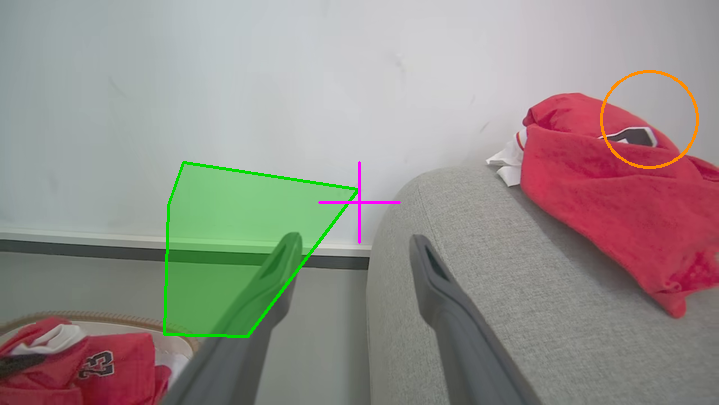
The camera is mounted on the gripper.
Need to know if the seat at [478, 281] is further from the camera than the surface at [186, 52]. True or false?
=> false
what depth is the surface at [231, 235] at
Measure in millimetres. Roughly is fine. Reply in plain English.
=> I'd say 583 mm.
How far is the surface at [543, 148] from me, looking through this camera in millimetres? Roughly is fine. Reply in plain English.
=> Close to 252 mm.
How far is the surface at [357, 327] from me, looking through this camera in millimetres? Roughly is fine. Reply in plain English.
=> Around 533 mm.
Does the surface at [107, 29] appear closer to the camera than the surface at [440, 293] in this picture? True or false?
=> false
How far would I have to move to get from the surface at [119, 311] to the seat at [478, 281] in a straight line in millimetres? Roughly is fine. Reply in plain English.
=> Best guess: 637 mm.
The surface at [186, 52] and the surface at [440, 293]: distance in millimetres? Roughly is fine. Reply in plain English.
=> Straight line: 481 mm.
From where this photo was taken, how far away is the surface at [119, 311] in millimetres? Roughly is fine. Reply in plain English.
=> 505 mm, roughly.
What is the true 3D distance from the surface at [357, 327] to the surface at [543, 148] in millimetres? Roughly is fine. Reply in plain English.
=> Around 430 mm.
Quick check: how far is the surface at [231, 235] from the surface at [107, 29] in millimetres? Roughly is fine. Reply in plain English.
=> I get 382 mm.
